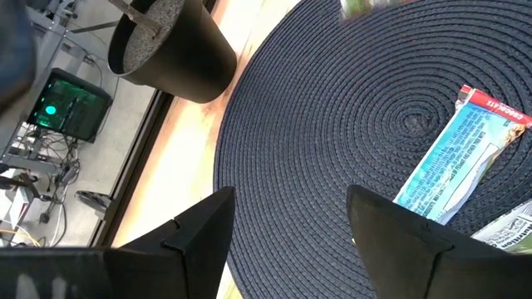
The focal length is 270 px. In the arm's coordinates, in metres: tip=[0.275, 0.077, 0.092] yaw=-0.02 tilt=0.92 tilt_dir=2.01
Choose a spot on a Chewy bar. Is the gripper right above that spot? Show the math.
Chewy bar: at (486, 124)
Where the gripper would land: (355, 232)
Error right in the picture ≈ 0.087 m
Error up in the picture ≈ 0.052 m
Picture right, in the arm's axes = (cos(yaw), sin(yaw)) = (cos(-0.02), sin(-0.02)) = (1.000, -0.020)
Picture up, in the arm's axes = (-sin(yaw), cos(yaw)) = (0.020, 1.000)
Move = error right × picture right + error up × picture up = 0.087 × (1.000, -0.020) + 0.052 × (0.020, 1.000) = (0.088, 0.050) m
Target = tip + move = (0.275, 0.077) + (0.088, 0.050) = (0.363, 0.127) m
Length of the move = √(0.088² + 0.050²) = 0.101 m
Lined up (within 0.02 m)? 0.101 ≥ 0.02, so no
